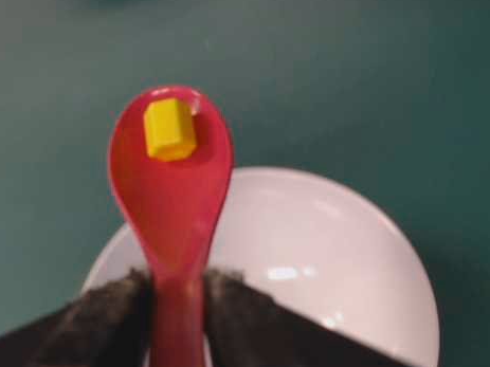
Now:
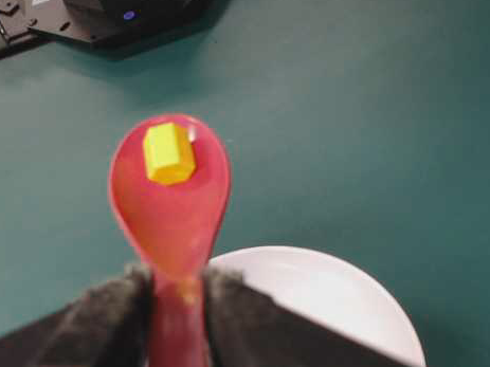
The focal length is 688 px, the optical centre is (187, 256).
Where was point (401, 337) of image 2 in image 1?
[409, 278]
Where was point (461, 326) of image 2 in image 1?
[472, 258]
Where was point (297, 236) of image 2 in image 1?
[287, 155]
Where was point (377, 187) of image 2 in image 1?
[377, 97]
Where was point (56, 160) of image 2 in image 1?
[11, 67]
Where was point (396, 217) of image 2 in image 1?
[399, 132]
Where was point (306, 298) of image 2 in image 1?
[299, 231]
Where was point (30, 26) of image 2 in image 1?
out of view
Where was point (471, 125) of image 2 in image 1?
[486, 23]
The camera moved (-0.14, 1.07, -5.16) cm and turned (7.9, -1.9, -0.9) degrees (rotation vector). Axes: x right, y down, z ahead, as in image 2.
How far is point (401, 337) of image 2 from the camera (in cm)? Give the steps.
Same point in image 1: (409, 278)
Lens distortion: small
Corrected for the turn = (409, 278) rotated by (-7.9, 1.9, 0.9) degrees = (437, 379)
Parallax in y = 379 - 337 = 42 px
Pixels from centre = 379 - 256 = 123 px
Depth = (focal length * move down - pixels from centre * move ahead) / parallax = (688 * 1.07 - 123 * (-5.16)) / 42 = (736.16 - (-634.68)) / 42 = 1370.84 / 42 = 32.6 cm
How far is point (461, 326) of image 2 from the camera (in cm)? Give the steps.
Same point in image 1: (472, 258)
Lens distortion: small
Corrected for the turn = (472, 258) rotated by (-7.9, 1.9, 0.9) degrees = (501, 359)
Parallax in x = 501 - 461 = 40 px
Pixels from centre = 501 - 187 = 314 px
Depth = (focal length * move right - pixels from centre * move ahead) / parallax = (688 * (-0.14) - 314 * (-5.16)) / 40 = (-96.32 - (-1620.24)) / 40 = 1523.92 / 40 = 38.1 cm
